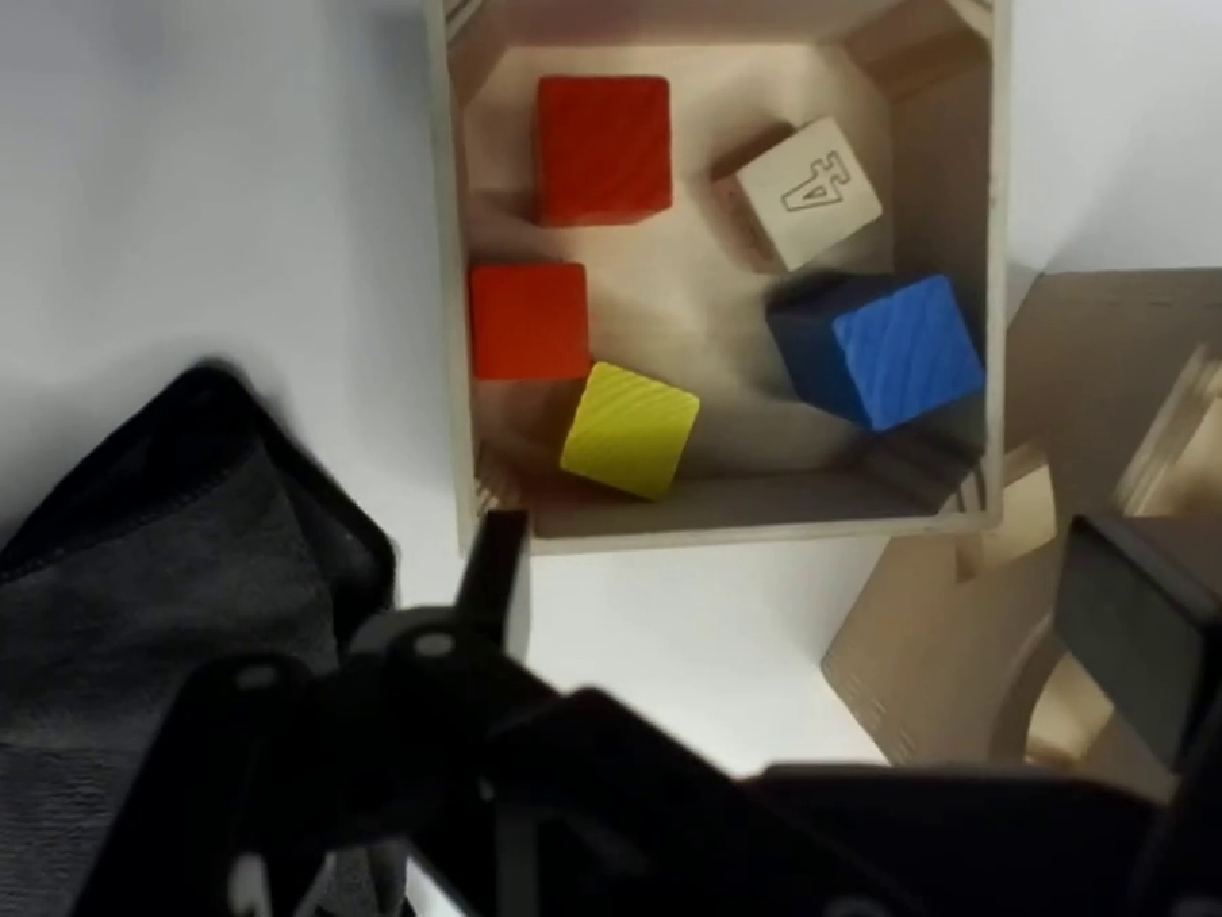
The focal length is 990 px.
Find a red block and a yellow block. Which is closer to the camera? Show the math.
Red block: pixel (603, 149), depth ~ 22.6 cm
Yellow block: pixel (629, 432), depth ~ 26.5 cm
Comparison: 22.6 < 26.5
Closer: red block
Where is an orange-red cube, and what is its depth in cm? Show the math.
Location: (530, 322)
Endpoints: (528, 264), (531, 380)
Span in the image = sqrt((531 - 528)**2 + (380 - 264)**2) = 116 px
Real span ~ 3.0 cm
Distance from the camera = focal length * real span / span in the image = 990 * 3.0 / 116 = 25.6 cm
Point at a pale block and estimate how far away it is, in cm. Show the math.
Location: (813, 194)
Endpoints: (757, 223), (859, 163)
Span in the image = sqrt((859 - 757)**2 + (223 - 163)**2) = 118 px
Real span ~ 3.1 cm
Distance from the camera = focal length * real span / span in the image = 990 * 3.1 / 118 = 26.0 cm
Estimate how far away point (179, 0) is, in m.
0.27
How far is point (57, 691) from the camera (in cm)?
22.8
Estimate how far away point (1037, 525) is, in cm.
24.4
